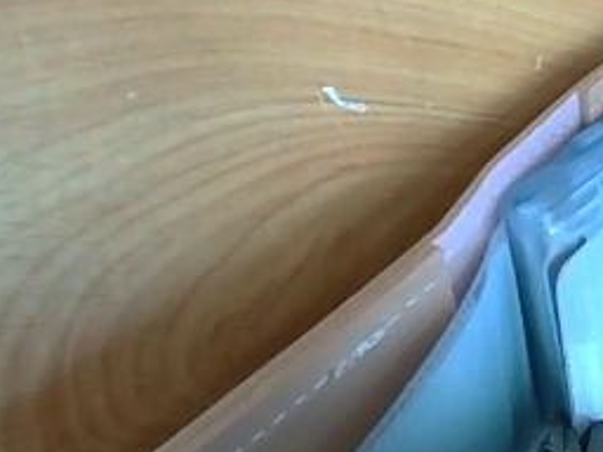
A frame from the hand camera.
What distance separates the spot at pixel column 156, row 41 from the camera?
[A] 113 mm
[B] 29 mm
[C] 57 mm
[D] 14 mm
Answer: A
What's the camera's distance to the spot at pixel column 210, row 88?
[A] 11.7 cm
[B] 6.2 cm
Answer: A
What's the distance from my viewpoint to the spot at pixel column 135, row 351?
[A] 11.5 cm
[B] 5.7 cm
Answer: A
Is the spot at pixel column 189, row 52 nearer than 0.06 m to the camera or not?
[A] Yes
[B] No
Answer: B
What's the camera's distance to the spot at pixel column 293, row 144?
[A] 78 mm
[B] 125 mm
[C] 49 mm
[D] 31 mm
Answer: B
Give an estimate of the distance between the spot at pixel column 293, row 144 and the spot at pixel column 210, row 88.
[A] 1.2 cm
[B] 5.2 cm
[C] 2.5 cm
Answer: A
